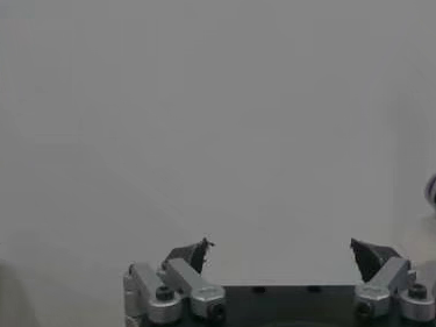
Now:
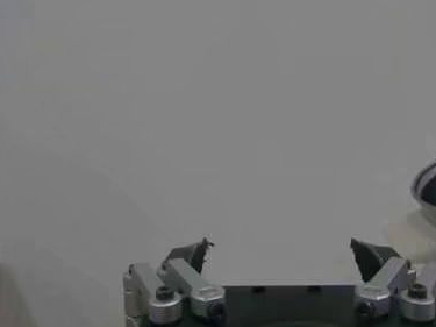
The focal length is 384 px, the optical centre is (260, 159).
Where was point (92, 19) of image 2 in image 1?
[101, 18]
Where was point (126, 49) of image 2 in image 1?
[134, 48]
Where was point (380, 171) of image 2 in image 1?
[388, 175]
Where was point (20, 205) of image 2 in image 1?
[25, 203]
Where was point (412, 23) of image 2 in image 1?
[422, 27]
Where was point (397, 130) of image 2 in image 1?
[405, 134]
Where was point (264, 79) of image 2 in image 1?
[273, 81]
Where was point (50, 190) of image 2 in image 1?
[56, 189]
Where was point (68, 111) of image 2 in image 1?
[75, 110]
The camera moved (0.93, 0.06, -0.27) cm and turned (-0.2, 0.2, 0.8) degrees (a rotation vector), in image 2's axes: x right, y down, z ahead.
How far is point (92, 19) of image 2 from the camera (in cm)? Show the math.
Match in image 1: (101, 18)
Lens distortion: small
With the camera's turn undone = (101, 18) rotated by (0.2, -0.2, -0.8) degrees = (97, 19)
Parallax in x = 97 − 92 = 5 px, too small to triangulate
Estimated depth ≈ 55.6 cm
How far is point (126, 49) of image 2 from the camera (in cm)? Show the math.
Match in image 1: (134, 48)
Lens distortion: small
With the camera's turn undone = (134, 48) rotated by (0.2, -0.2, -0.8) degrees = (131, 48)
Parallax in x = 131 − 126 = 5 px, too small to triangulate
Estimated depth ≈ 56.2 cm
